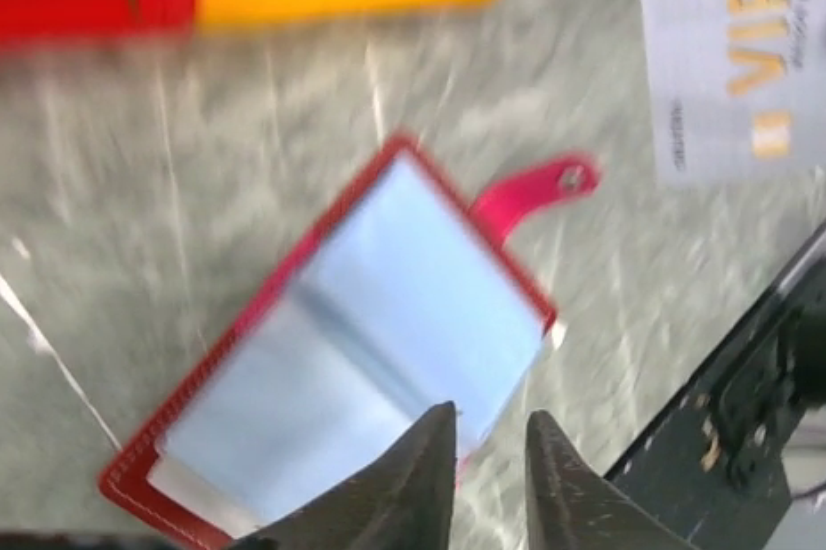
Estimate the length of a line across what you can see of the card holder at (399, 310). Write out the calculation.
Physical size ≈ 9.8 cm
Edge pixels: (278, 269), (482, 442)
Size in the image = √((482 - 278)² + (442 - 269)²) = 267 px
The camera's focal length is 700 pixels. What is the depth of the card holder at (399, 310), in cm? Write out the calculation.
Distance = focal length · physical size / size in the image = 700 · 9.8 / 267 = 25.7 cm
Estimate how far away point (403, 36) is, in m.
0.27
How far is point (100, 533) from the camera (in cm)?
19.0
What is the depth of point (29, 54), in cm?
18.3
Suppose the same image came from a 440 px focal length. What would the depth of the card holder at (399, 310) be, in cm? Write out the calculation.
Distance = focal length · physical size / size in the image = 440 · 9.8 / 267 = 16.1 cm
